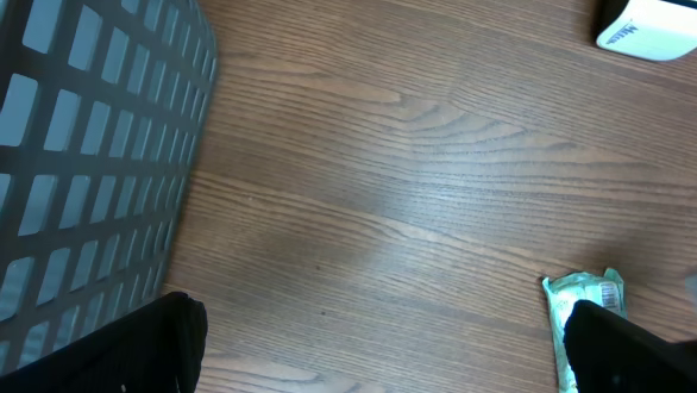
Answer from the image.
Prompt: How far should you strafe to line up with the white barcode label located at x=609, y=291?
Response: 8.8in right.

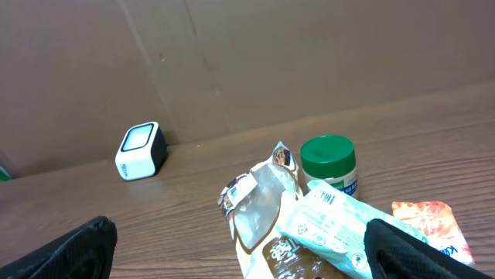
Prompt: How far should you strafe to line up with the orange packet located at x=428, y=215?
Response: 7.4in right.

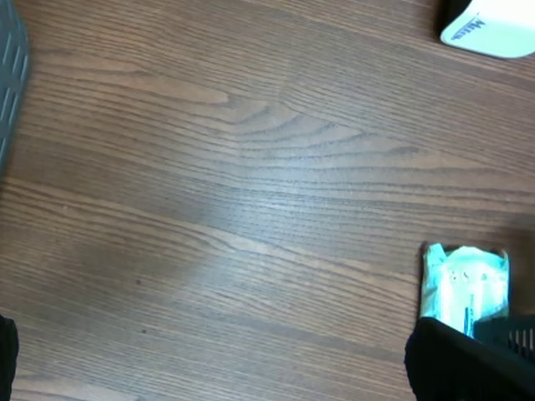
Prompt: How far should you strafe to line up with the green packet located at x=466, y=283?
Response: 9.1in right.

